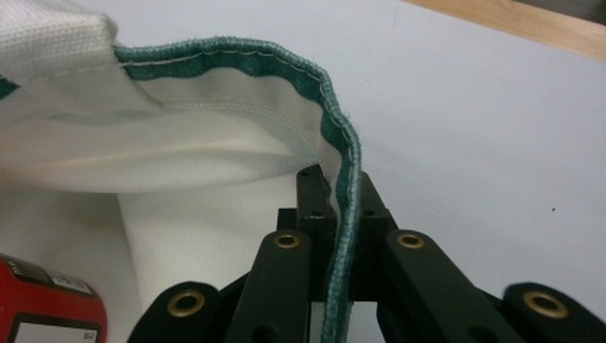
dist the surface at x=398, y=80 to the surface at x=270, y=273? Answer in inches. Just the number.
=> 8.4
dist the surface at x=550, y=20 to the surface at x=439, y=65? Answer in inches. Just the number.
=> 6.5
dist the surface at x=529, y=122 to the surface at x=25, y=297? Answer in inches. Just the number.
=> 11.4
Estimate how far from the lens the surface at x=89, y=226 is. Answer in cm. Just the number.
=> 17.4
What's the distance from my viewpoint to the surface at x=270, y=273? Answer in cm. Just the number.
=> 6.1
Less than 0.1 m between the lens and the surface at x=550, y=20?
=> No
